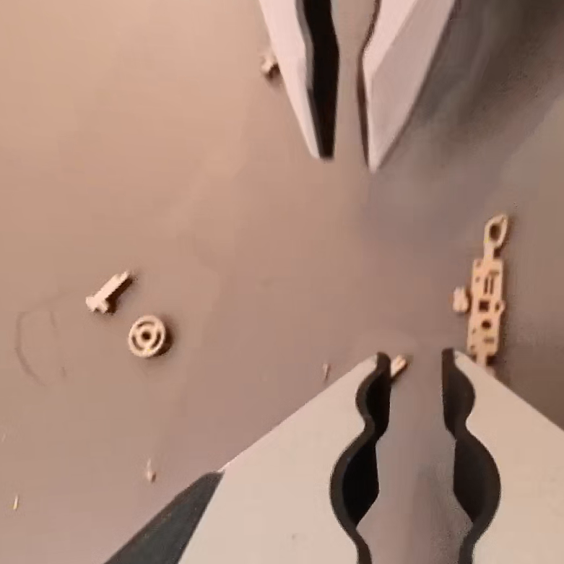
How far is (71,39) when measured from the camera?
0.258 m

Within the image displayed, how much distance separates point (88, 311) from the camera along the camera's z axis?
0.218 meters

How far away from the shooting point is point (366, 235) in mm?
193

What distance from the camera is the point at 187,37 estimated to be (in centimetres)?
24.1

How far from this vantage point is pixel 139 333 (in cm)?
20.4

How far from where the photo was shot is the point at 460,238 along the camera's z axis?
0.594 ft
